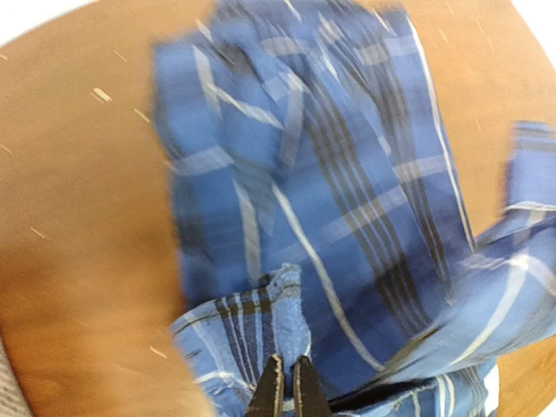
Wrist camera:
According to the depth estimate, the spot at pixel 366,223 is 8.7 inches from the camera.
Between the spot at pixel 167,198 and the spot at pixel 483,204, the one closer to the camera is the spot at pixel 167,198.
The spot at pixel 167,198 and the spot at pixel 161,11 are 8.8 inches apart.
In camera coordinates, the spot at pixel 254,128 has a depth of 8.2 inches.
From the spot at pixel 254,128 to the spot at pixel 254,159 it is 0.9 inches.
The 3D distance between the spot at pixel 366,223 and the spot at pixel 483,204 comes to 6.0 inches.
